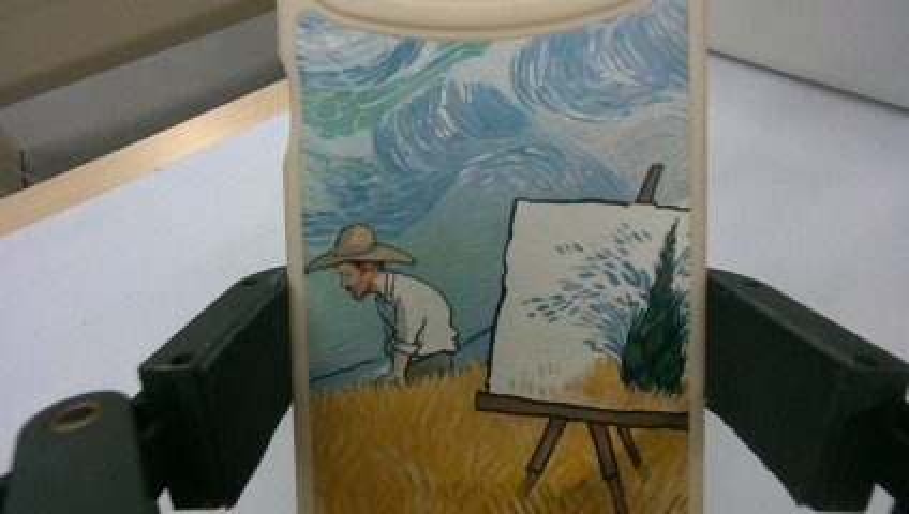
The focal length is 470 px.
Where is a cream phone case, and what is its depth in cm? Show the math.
Pixel: (496, 230)
Edge pixels: (290, 255), (704, 255)
Size in the image = 704 - 290 = 414 px
True size ~ 7.1 cm
Distance = focal length * true size / size in the image = 470 * 7.1 / 414 = 8.1 cm
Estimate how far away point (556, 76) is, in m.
0.076
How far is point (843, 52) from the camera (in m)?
0.285
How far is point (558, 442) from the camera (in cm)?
7.9
